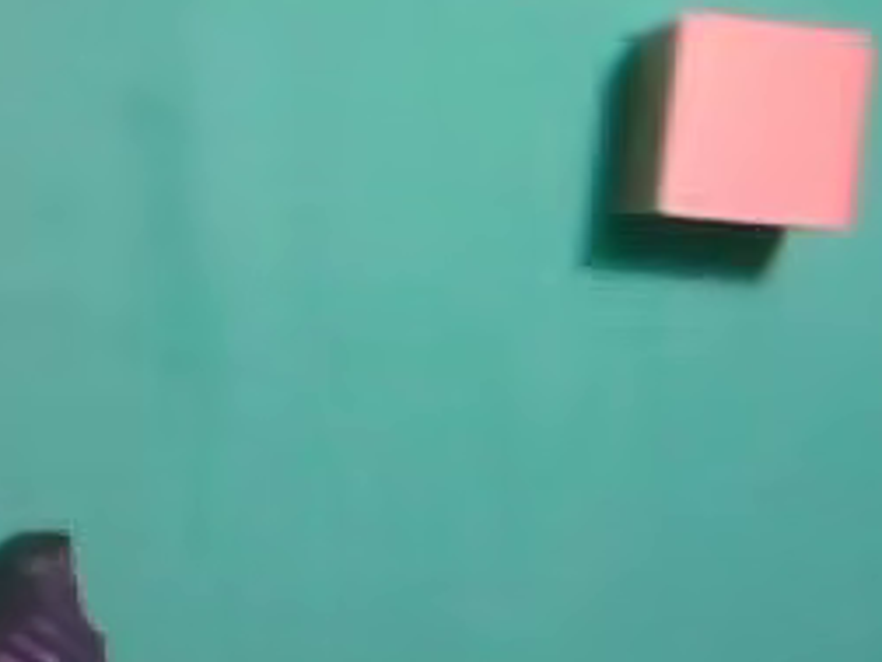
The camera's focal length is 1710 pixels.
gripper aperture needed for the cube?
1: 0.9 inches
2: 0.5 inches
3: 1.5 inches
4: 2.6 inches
3
